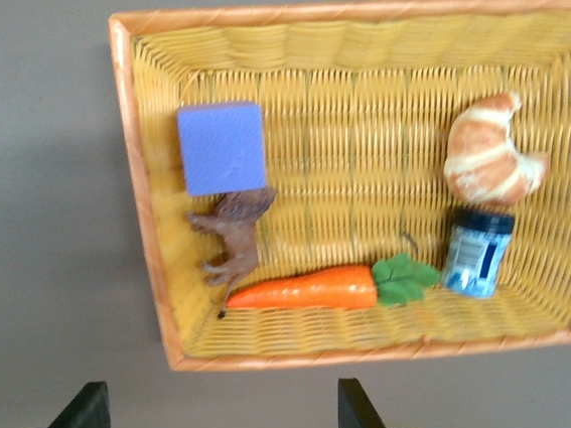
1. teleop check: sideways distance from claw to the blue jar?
Around 21.6 cm to the right.
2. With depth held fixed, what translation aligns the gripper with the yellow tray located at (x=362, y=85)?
About 10.9 cm to the right and 17.6 cm up.
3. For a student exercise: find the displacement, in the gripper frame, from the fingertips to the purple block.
The move is 0.9 cm to the left, 12.3 cm up and 13.2 cm forward.
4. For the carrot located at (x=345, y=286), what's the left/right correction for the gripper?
That's 10.1 cm to the right.
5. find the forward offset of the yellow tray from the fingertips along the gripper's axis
Something like 19.3 cm.
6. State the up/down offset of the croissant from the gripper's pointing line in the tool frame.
Approximately 10.0 cm up.
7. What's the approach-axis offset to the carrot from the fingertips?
Still 20.0 cm.
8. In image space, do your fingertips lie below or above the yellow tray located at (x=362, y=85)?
The fingertips appear below the yellow tray located at (x=362, y=85) in the frame.
